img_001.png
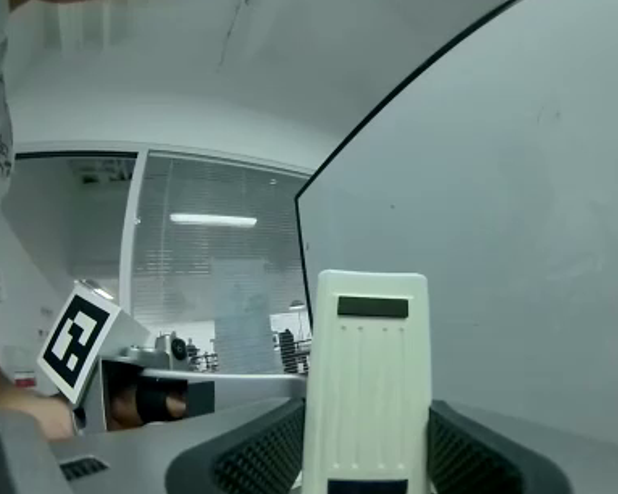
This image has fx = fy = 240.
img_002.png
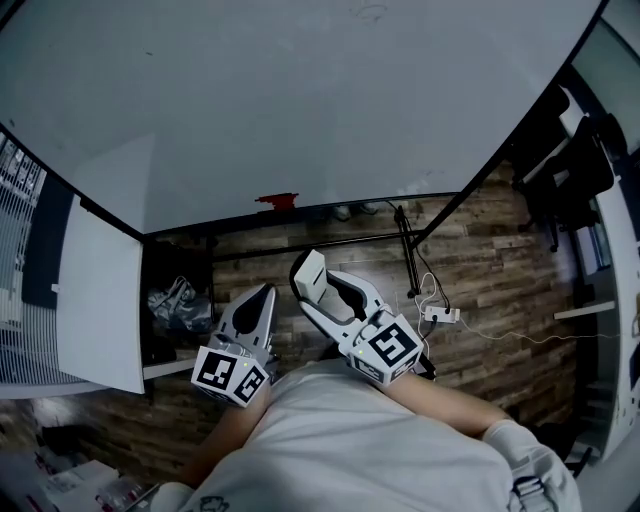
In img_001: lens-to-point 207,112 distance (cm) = 170.9
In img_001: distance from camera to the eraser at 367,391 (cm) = 8.3
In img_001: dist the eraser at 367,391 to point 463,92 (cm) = 49.3
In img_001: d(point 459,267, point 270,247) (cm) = 131.4
